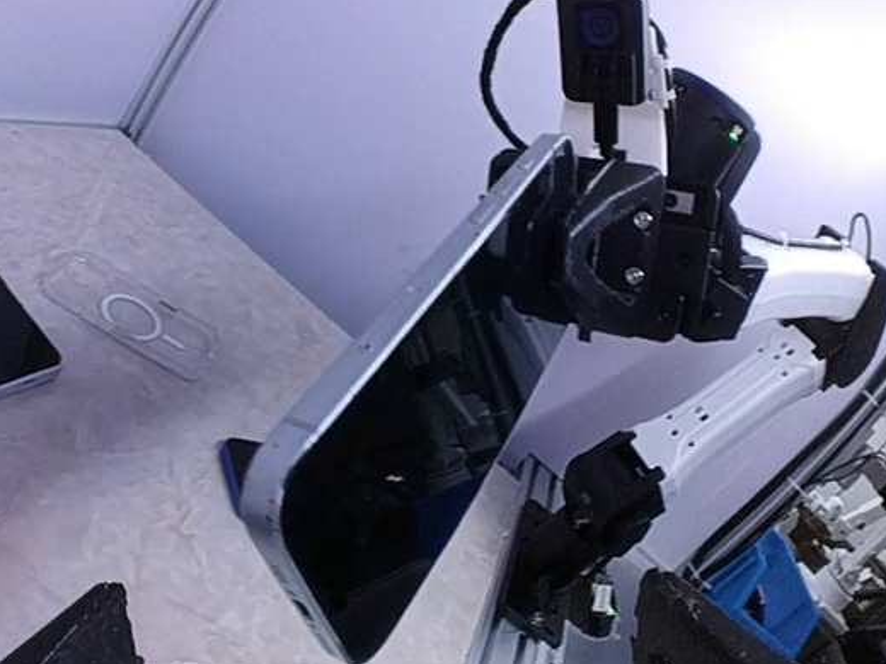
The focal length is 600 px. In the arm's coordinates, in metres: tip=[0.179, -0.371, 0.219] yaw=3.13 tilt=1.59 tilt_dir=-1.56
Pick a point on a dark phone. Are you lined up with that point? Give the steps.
Dark phone: at (232, 452)
Where the gripper would land if lowered straight down: below the picture
Error right in the picture ~ 0.011 m
Error up in the picture ~ 0.270 m
Picture right, in the arm's axes = (cos(yaw), sin(yaw)) = (cos(3.13), sin(3.13)) = (-1.000, 0.012)
Picture up, in the arm's axes = (-sin(yaw), cos(yaw)) = (-0.012, -1.000)
Move = error right * picture right + error up * picture up = 0.011 * (-1.000, 0.012) + 0.270 * (-0.012, -1.000) = (-0.014, -0.270) m
Target = tip + move = (0.179, -0.371) + (-0.014, -0.270) = (0.165, -0.641) m
Length of the move = sqrt((-0.014)**2 + (-0.270)**2) = 0.270 m
Lined up (within 0.02 m)? 0.270 >= 0.02, so no
